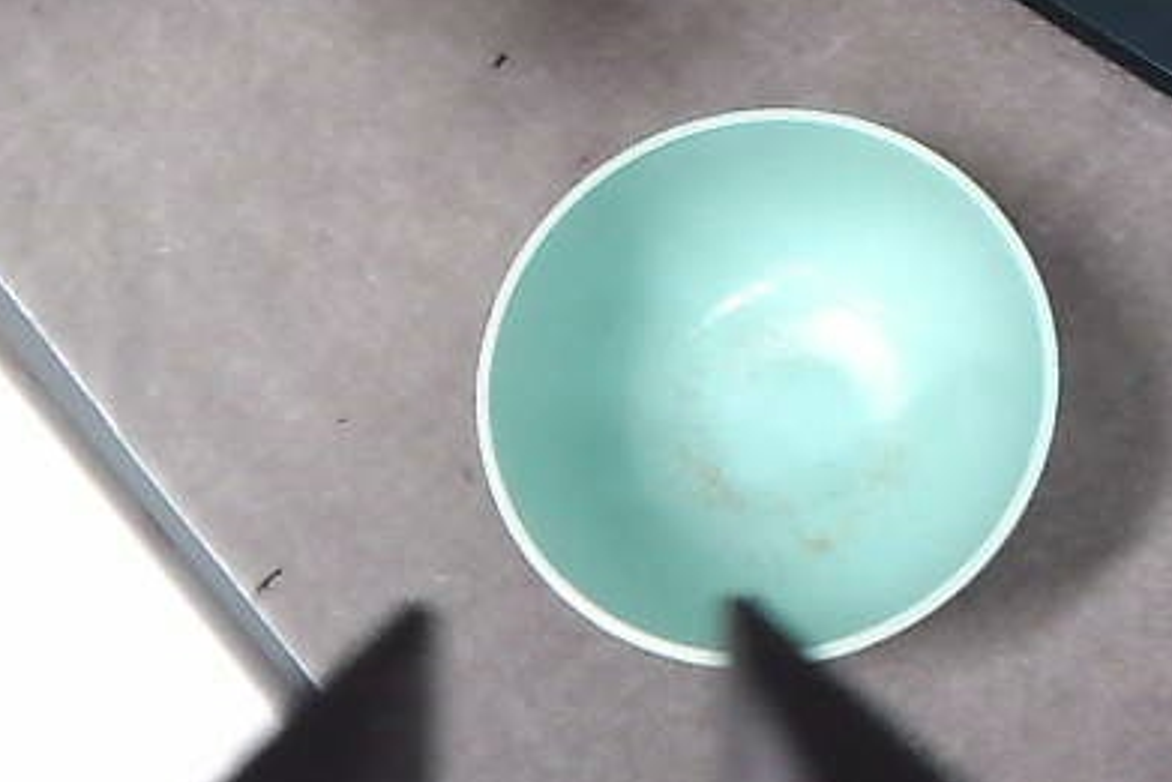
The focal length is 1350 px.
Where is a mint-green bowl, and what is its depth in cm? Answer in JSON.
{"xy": [765, 382], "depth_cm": 33.0}
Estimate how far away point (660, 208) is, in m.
0.32
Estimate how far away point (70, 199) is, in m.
0.41
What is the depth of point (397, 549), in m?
0.35
